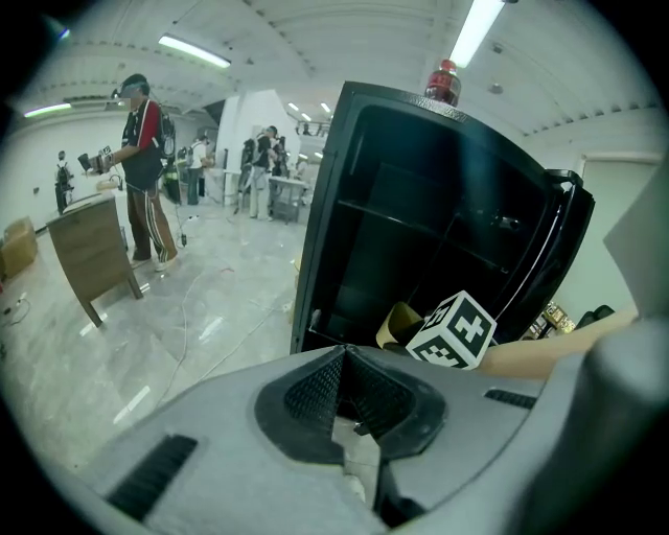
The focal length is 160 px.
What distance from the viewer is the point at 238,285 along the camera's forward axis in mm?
1185

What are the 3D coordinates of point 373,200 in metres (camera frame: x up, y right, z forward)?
(0.212, 0.112, 0.469)

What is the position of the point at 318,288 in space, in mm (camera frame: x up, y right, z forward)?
(-44, -40, 312)

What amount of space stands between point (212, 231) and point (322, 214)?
2325mm

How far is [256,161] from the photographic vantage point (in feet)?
6.483

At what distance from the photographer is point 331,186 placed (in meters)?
0.203

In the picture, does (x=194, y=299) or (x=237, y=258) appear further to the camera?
(x=237, y=258)

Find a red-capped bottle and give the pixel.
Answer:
(442, 79)

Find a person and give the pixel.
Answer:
(141, 168)

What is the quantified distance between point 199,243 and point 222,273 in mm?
706

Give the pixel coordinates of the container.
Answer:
[397,322]

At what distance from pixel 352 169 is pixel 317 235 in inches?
4.74

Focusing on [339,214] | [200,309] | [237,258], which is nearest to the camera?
[339,214]

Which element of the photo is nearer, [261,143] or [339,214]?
[339,214]

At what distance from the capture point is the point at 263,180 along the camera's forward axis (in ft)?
7.164

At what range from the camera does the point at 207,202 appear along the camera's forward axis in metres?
2.624

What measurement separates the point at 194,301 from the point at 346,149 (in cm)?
134.2

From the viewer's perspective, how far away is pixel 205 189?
2.478 meters

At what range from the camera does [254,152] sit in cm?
190.0

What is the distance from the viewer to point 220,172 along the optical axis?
2441mm
